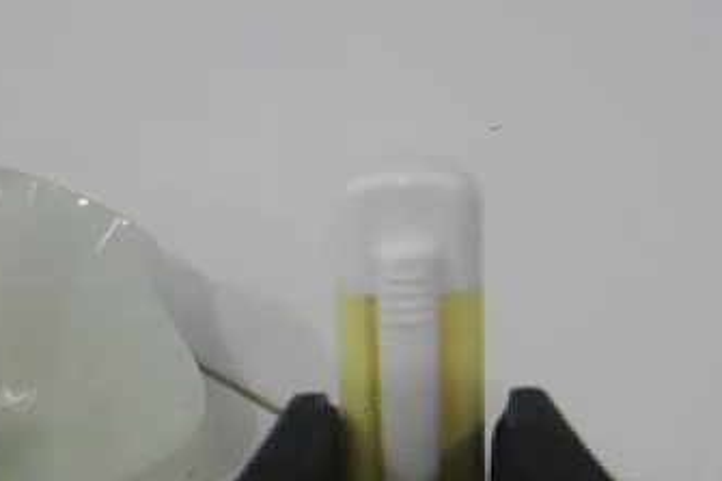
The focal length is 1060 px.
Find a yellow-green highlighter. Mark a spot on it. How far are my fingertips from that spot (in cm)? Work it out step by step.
Where the fingertips would meet: at (409, 423), depth ≈ 12.1 cm
Yellow-green highlighter: at (412, 460), depth ≈ 10.8 cm
Ahead = object depth - fingertip depth = 10.8 - 12.1 = -1.3 cm
Right of the fingertips ≈ 0.0 cm
Down from the fingertips ≈ 0.1 cm
Total distance = √(ahead² + right² + down²) = √((-1.3)² + 0.0² + 0.1²) = 1.3 cm
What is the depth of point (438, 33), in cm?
50.8
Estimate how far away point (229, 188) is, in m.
0.418
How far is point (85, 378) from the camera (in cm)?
31.0
